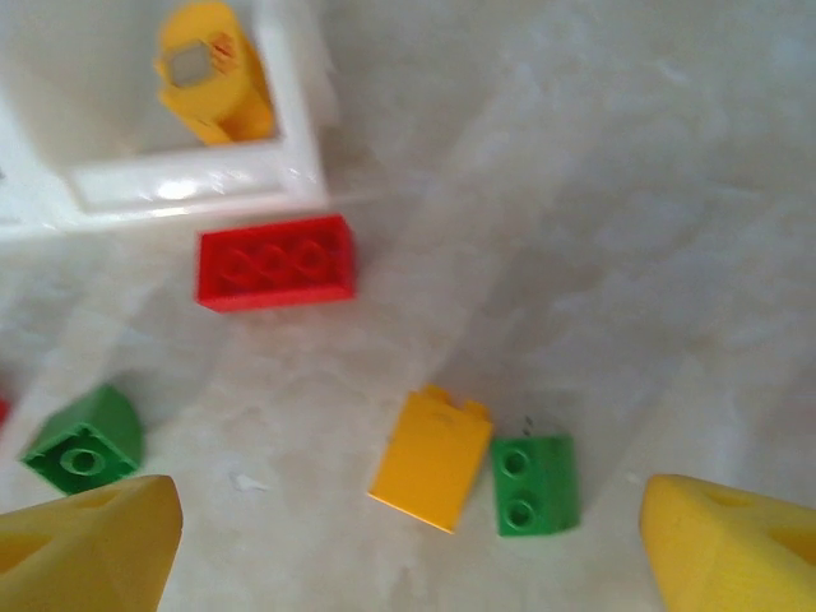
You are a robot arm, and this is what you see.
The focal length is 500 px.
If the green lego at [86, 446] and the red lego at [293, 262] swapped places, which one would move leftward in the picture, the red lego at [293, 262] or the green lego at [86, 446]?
The red lego
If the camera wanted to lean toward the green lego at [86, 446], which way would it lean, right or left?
Left
